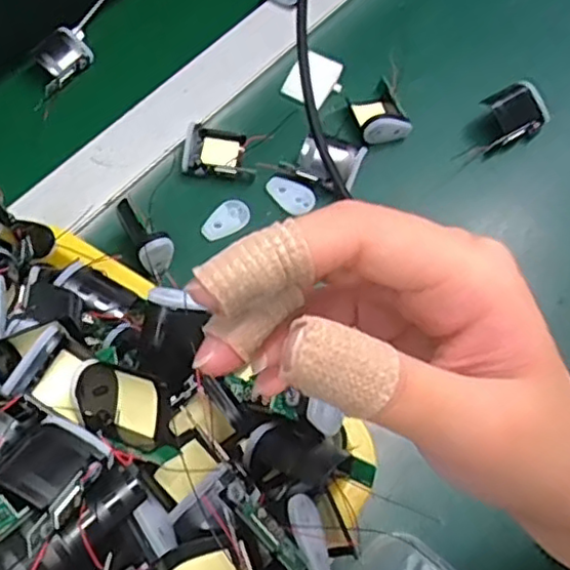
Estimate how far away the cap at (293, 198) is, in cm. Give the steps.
Endpoints: (265, 184), (313, 208)
True size ≈ 3.7 cm
Size in the image = √((313 - 265)² + (208 - 184)²) = 54 px
Focal length ≈ 660 px
Distance from the camera = focal length × true size / size in the image = 660 × 3.7 / 54 = 45.2 cm
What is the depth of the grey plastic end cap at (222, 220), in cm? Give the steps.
Endpoints: (207, 240), (245, 203)
True size ≈ 3.6 cm
Size in the image = √((245 - 207)² + (240 - 203)²) = 53 px
Distance from the camera = focal length × true size / size in the image = 660 × 3.6 / 53 = 44.8 cm
